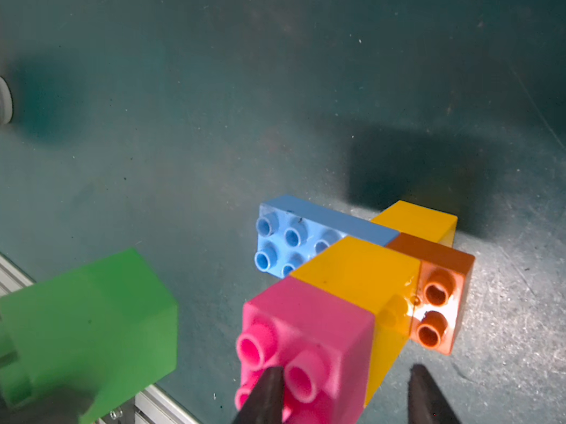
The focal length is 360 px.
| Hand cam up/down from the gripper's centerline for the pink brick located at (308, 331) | up |
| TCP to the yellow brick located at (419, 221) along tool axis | 0.08 m |
